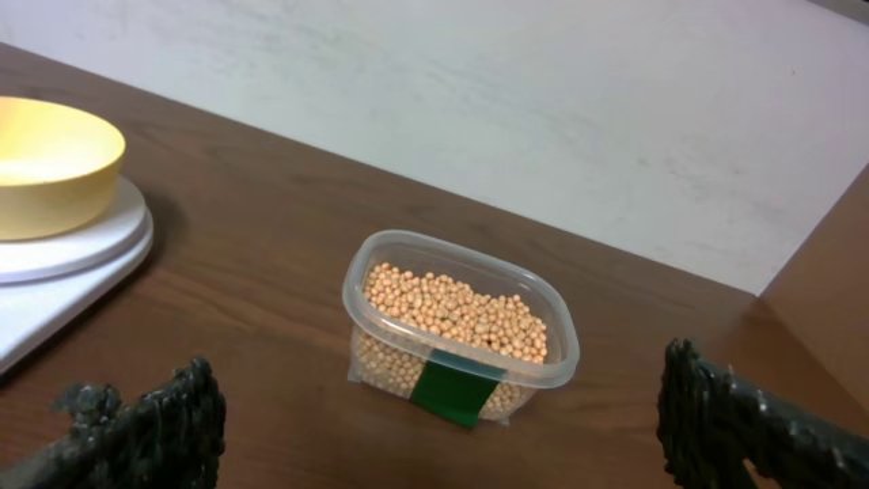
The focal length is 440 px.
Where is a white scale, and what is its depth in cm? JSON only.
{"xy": [61, 269], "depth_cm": 26.2}
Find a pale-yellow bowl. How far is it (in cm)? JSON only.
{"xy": [61, 144], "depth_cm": 31.3}
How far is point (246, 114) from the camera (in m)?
0.59
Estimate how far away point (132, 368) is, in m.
0.26
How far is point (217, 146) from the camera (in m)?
0.52
